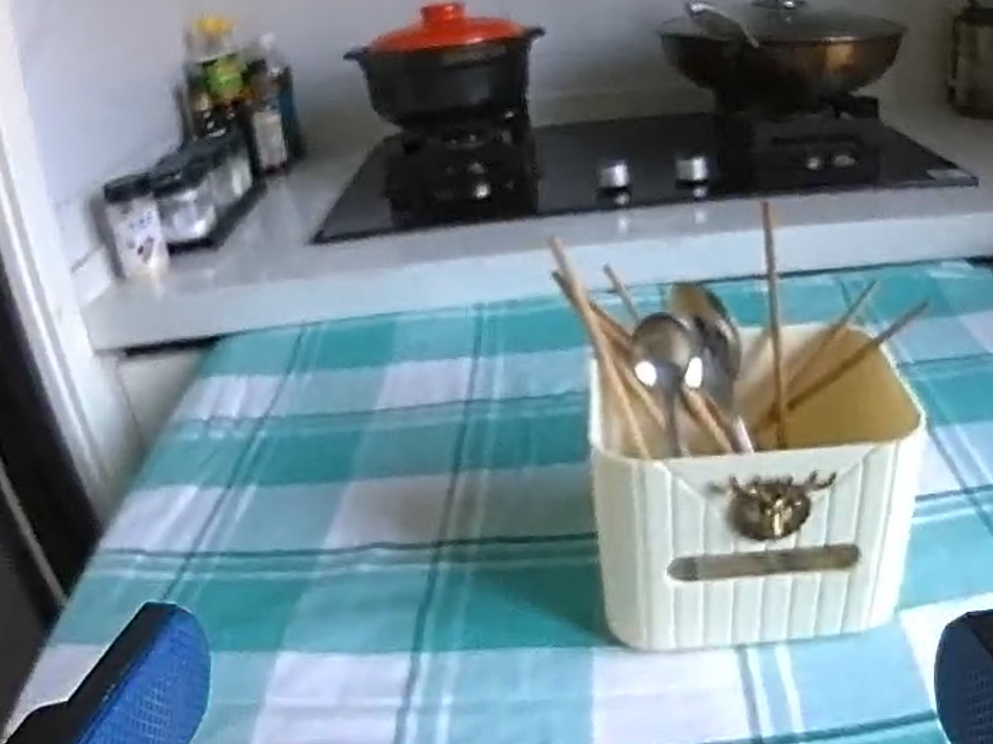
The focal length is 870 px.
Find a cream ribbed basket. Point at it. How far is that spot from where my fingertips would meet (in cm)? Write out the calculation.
Where the fingertips would meet: at (565, 594), depth ≈ 13.1 cm
Cream ribbed basket: at (765, 543), depth ≈ 40.7 cm
Ahead = object depth - fingertip depth = 40.7 - 13.1 = 27.6 cm
Right of the fingertips ≈ 9.6 cm
Down from the fingertips ≈ 5.0 cm
Total distance = √(ahead² + right² + down²) = √(27.6² + 9.6² + 5.0²) = 29.6 cm
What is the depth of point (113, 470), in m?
0.86
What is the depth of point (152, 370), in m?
0.87
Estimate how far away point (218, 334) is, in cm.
86.0
